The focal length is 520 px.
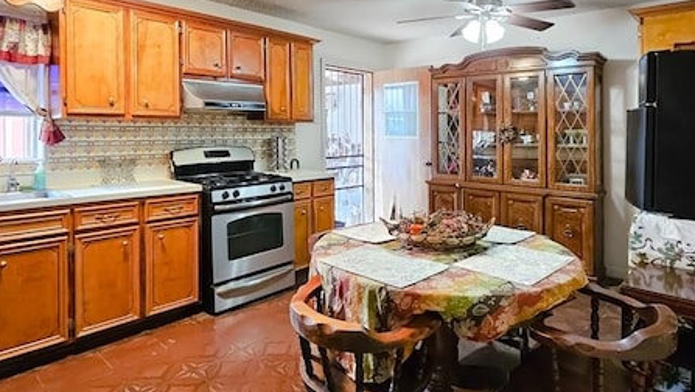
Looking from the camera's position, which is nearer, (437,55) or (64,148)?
(64,148)

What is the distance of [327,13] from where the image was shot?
480cm

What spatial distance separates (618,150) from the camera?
453 centimetres

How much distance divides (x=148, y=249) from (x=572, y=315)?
9.99 ft

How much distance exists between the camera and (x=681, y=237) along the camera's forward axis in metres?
2.61

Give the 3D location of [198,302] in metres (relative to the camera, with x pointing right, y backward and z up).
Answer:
(-1.11, -3.83, -0.79)

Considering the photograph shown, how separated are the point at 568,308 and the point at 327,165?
3.01m

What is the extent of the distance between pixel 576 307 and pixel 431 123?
2315mm

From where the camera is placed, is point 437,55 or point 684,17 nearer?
point 684,17

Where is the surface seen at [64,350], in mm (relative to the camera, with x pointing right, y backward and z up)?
(-1701, -3096, -933)

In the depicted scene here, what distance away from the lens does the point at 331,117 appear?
6022mm

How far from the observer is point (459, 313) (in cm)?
168

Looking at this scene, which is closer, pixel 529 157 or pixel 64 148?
pixel 64 148

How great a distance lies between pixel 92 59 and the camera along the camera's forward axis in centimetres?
341

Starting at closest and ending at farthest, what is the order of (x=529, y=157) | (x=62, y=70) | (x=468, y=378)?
(x=468, y=378) → (x=62, y=70) → (x=529, y=157)

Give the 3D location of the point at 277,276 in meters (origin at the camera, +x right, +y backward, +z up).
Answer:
(-0.58, -4.30, -0.67)

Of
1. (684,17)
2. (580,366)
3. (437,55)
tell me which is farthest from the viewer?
(437,55)

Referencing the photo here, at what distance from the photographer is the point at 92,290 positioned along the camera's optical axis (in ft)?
10.5

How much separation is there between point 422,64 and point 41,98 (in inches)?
155

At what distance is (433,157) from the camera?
536 centimetres

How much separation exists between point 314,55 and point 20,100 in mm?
2865

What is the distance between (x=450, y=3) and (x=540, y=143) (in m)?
1.43

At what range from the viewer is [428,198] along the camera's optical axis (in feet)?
18.0
